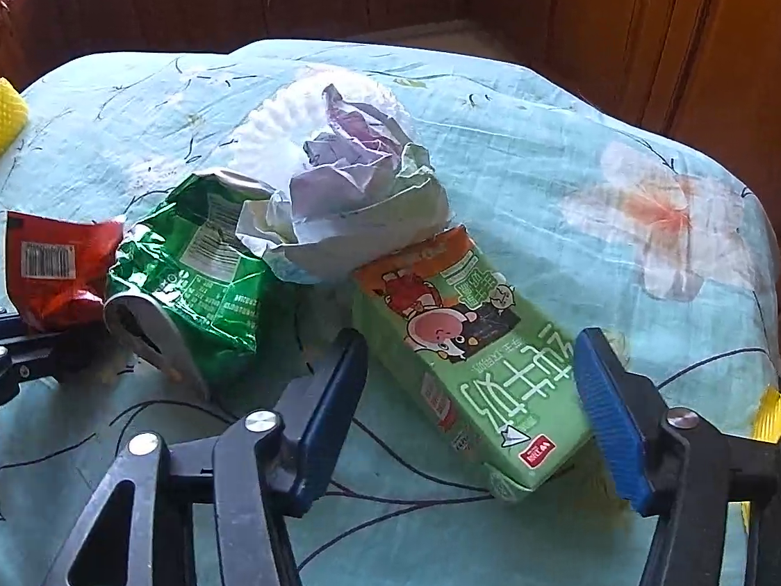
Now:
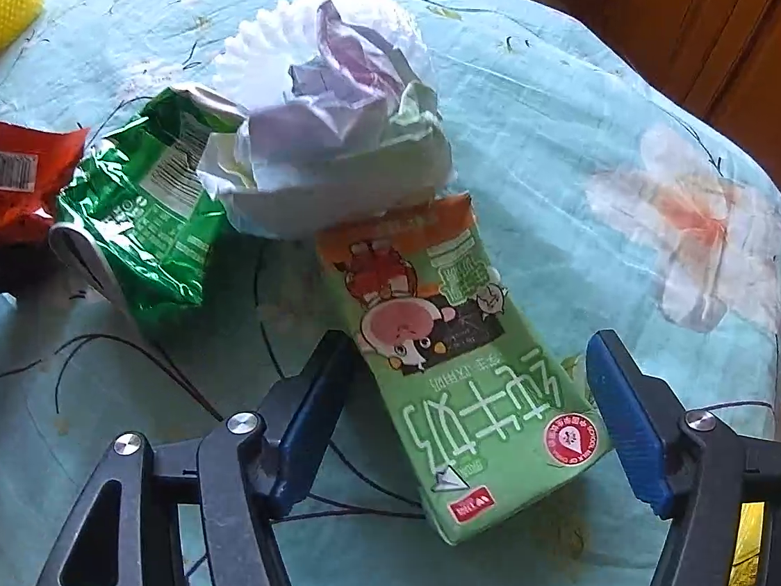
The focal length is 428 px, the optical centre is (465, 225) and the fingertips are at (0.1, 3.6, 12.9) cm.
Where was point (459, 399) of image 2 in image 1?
[499, 375]
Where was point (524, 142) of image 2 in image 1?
[501, 181]
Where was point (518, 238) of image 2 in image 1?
[512, 259]
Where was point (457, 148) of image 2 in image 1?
[449, 193]
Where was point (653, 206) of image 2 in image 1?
[621, 210]
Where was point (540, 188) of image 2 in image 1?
[522, 215]
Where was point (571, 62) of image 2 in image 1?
[528, 106]
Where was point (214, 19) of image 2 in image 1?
[204, 115]
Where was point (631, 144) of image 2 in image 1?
[592, 164]
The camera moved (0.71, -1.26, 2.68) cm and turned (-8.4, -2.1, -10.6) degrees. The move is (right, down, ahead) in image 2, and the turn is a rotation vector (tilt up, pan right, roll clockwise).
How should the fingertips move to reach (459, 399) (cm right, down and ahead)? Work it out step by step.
In image 1: (499, 375)
Lens distortion: small
Corrected for the turn = (499, 375) rotated by (8.4, 2.1, 10.6) degrees = (492, 313)
Disparity in y = 313 - 399 = -86 px
Pixels from centre = 313 - 225 = 88 px
Depth = (focal length * move down - pixels from centre * move ahead) / disparity = (428 * (-1.26) - 88 * 2.68) / (-86) = (-539.28 - 235.84) / (-86) = -775.12 / (-86) = 9.0 cm
Right of the camera ≈ -0.1 cm
Down from the camera ≈ 3.9 cm
From the fingertips = (right, down, depth) - fingertips = (-0.1, 3.9, 9.0) - (0.1, 3.6, 12.9) = (-0.2, 0.3, -3.9) cm
Between the fingers? maybe
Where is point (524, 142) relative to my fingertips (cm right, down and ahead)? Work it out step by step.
In image 1: (501, 181)
Lens distortion: too large to triangulate
Depth ≈ 17.5 cm
Right of the camera = (x - centre x) * depth / focal length = (524 - 465) * 17.5 / 428 = 2.4 cm
Down from the camera = (y - centre y) * depth / focal length = (142 - 225) * 17.5 / 428 = -3.4 cm
From the fingertips = (right, down, depth) - fingertips = (2.4, -3.4, 17.5) - (0.1, 3.6, 12.9) = (2.3, -7.0, 4.6) cm
Between the fingers? no
